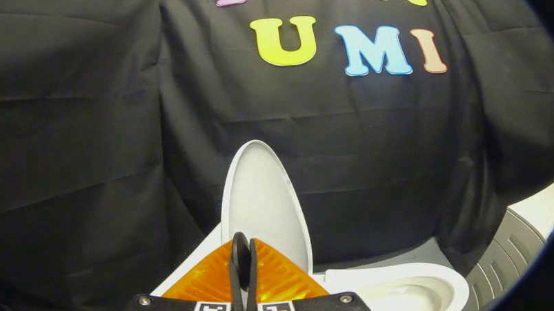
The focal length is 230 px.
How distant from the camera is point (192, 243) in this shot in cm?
108.1

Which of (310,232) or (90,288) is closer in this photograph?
(90,288)

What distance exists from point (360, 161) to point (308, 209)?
14.06 inches

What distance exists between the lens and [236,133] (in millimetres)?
1004

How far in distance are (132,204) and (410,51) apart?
1572mm

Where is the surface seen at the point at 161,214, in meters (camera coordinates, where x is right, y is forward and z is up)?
(-0.530, 0.930, -0.324)

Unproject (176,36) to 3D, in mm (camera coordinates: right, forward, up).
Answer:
(-480, 904, 686)

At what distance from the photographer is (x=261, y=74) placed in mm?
959

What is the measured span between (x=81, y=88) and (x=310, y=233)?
1248 mm

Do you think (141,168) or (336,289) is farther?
(141,168)

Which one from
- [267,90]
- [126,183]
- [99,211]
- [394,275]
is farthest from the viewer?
[267,90]

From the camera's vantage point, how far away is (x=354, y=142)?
1.003m

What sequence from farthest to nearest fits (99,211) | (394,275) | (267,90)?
(267,90) → (99,211) → (394,275)

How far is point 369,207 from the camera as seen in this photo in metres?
1.064

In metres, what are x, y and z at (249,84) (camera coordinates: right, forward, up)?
(-0.118, 0.966, 0.366)

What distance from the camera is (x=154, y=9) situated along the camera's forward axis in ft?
2.757

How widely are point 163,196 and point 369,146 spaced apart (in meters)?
1.001

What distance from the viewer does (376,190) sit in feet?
3.427

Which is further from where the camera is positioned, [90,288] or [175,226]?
[175,226]

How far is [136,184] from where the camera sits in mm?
807

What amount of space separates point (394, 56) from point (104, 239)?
158.7 cm

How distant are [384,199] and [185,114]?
3.591ft

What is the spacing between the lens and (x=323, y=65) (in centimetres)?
95.0
